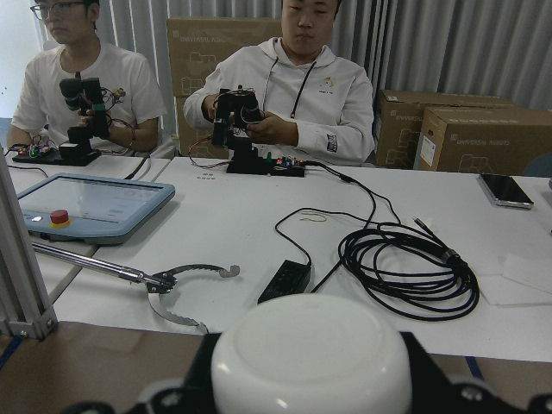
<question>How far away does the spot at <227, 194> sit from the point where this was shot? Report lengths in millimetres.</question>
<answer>908 millimetres</answer>
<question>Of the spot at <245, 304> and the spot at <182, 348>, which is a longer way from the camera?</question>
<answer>the spot at <245, 304></answer>
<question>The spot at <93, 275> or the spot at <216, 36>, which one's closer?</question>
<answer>the spot at <93, 275></answer>
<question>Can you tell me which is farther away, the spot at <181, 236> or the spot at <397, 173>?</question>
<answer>the spot at <397, 173></answer>
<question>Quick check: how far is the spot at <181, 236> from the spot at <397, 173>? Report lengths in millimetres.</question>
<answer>584 millimetres</answer>
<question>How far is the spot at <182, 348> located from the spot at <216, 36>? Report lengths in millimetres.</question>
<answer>2531 millimetres</answer>
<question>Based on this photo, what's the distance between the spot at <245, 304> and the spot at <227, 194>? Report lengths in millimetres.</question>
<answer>364 millimetres</answer>
